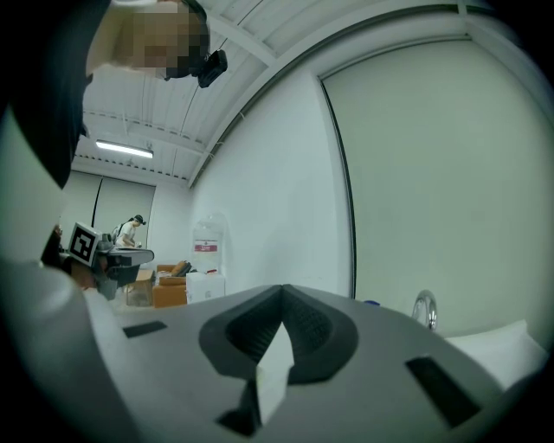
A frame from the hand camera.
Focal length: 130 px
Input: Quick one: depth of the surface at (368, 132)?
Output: 546mm
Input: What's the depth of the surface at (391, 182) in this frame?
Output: 466mm
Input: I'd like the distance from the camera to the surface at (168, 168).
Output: 2816mm
